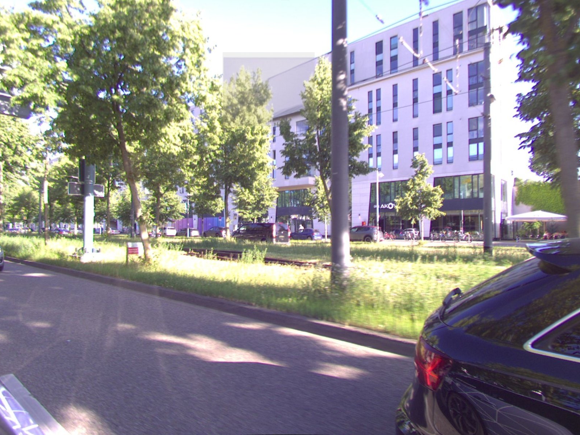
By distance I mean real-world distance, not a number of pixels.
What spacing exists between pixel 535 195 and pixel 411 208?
26.6m

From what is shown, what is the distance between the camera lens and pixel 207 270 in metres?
11.2

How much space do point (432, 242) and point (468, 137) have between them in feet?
137

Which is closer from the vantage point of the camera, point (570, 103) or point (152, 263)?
point (570, 103)

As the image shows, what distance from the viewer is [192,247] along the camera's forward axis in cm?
2421

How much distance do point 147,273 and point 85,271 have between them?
2.70m

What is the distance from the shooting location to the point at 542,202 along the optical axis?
4391 cm

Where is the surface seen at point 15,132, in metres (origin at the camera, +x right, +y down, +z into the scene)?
(-17.81, -5.35, 23.30)

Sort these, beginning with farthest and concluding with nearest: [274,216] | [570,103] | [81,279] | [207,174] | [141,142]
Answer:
[274,216]
[207,174]
[141,142]
[81,279]
[570,103]

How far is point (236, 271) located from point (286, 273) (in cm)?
148

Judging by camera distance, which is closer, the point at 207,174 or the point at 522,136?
the point at 522,136

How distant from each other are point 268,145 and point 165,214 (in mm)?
33298

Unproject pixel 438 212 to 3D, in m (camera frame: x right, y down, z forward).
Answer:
(11.59, -0.36, 28.39)

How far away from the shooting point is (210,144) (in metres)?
24.5

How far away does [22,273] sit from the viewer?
38.6 ft

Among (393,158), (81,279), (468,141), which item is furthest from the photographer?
(393,158)

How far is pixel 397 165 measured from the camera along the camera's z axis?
143 feet

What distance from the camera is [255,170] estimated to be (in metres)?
23.9

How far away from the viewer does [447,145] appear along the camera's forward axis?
40123 mm

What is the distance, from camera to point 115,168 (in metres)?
37.7

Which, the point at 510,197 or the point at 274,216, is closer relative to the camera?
the point at 510,197

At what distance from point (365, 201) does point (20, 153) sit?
117ft

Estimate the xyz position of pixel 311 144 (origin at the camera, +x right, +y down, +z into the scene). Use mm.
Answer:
(1200, -3883, 19794)
